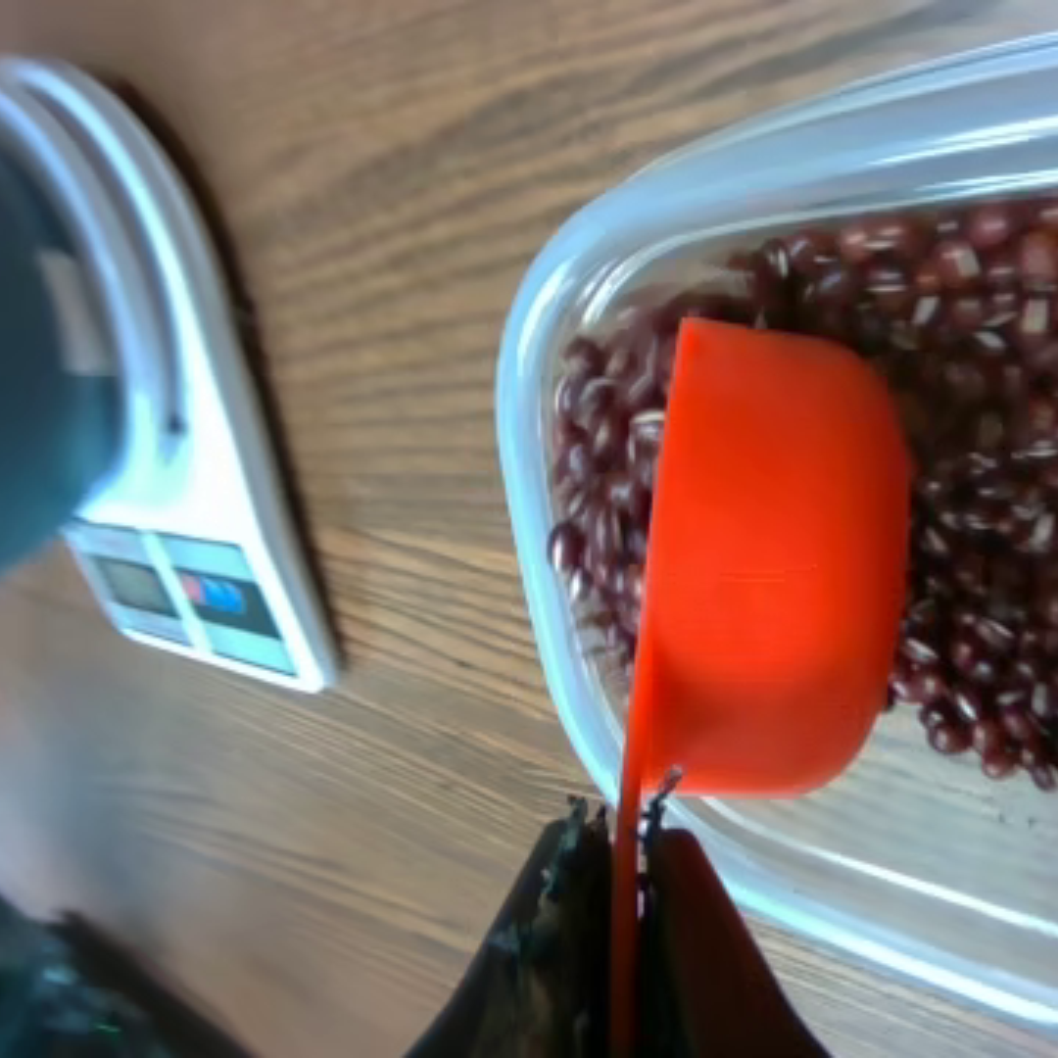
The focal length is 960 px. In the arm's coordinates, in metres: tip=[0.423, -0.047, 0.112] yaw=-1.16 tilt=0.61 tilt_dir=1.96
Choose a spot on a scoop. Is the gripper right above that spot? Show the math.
Scoop: pixel (774, 601)
Where the gripper would land: (745, 767)
Offset right in the picture: about 0.000 m
Offset up in the picture: about 0.021 m
Picture right, in the arm's axes = (cos(yaw), sin(yaw)) = (cos(-1.16), sin(-1.16)) = (0.399, -0.917)
Picture up, in the arm's axes = (-sin(yaw), cos(yaw)) = (0.917, 0.399)
Move = offset right * picture right + offset up * picture up = 0.000 * (0.399, -0.917) + 0.021 * (0.917, 0.399) = (0.019, 0.008) m
Goal = tip + move = (0.423, -0.047) + (0.019, 0.008) = (0.442, -0.039) m
Length of the move = sqrt(0.019^2 + 0.008^2) = 0.021 m
Lined up (within 0.02 m)? 0.021 >= 0.02, so no
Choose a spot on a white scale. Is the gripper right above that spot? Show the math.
White scale: pixel (177, 539)
Where the gripper would land: (745, 767)
Offset right in the picture: about -0.280 m
Offset up in the picture: about -0.075 m (measured in the arm's xy plane; from this camera angle, the point appears above the landing spot)
Picture right, in the arm's axes = (cos(yaw), sin(yaw)) = (cos(-1.16), sin(-1.16)) = (0.399, -0.917)
Picture up, in the arm's axes = (-sin(yaw), cos(yaw)) = (0.917, 0.399)
Move = offset right * picture right + offset up * picture up = -0.280 * (0.399, -0.917) + (-0.075) * (0.917, 0.399) = (-0.180, 0.227) m
Goal = tip + move = (0.423, -0.047) + (-0.180, 0.227) = (0.243, 0.180) m
Length of the move = sqrt((-0.180)^2 + 0.227^2) = 0.290 m
Lined up (within 0.02 m)? 0.290 >= 0.02, so no
